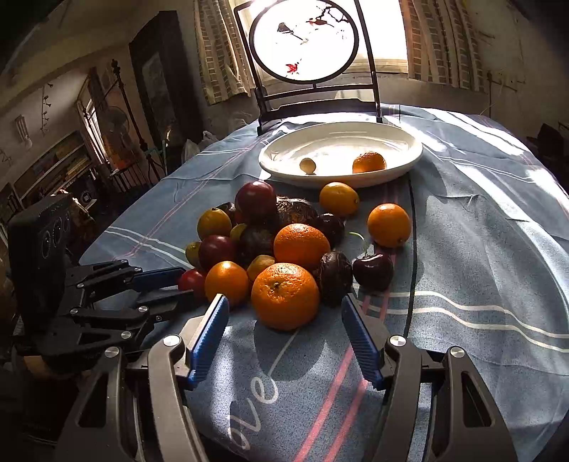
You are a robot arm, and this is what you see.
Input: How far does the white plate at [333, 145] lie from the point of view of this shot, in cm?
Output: Around 37.2 cm
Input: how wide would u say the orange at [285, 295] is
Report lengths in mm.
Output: Around 42 mm
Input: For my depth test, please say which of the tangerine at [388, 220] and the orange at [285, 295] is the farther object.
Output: The tangerine
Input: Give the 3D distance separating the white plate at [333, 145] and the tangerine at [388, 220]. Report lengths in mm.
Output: Around 266 mm
